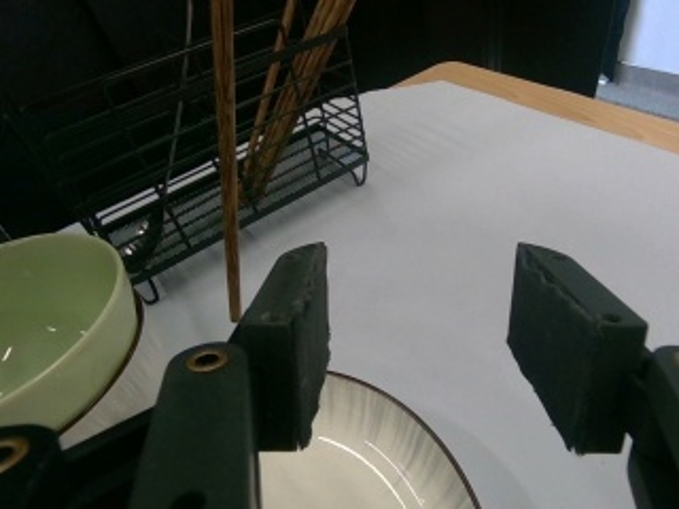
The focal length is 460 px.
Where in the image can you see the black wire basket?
[240, 168]

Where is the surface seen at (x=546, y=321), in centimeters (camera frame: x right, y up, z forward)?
(3.9, -1.3, 8.3)

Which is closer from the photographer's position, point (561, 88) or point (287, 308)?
point (287, 308)

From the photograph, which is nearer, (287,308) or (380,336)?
(287,308)

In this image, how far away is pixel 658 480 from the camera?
0.204 feet

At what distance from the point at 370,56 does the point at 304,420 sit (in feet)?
4.542

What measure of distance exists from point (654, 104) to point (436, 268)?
1.681 metres

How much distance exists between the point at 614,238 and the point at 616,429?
0.253 metres

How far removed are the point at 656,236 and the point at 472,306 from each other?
0.131m

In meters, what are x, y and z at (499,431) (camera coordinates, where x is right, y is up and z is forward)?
(0.077, -0.085, 0.214)

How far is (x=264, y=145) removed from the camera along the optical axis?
1.108ft

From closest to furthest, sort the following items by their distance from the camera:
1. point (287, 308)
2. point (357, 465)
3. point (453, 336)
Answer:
point (287, 308) → point (357, 465) → point (453, 336)

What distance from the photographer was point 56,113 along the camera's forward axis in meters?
0.948

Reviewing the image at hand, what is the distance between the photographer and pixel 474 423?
0.721 feet

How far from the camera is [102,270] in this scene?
0.824 feet

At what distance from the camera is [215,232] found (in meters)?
0.340

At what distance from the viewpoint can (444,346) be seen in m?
0.255

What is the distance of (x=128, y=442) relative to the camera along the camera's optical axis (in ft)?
0.221
